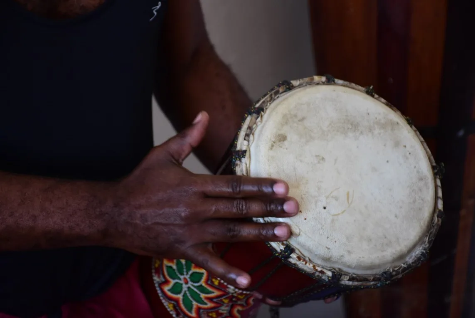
> Find the true width of the drum rim.
22.3 centimetres
> Before I pick it up, is the djembe drum wider than 10 centimetres? (yes/no)
yes
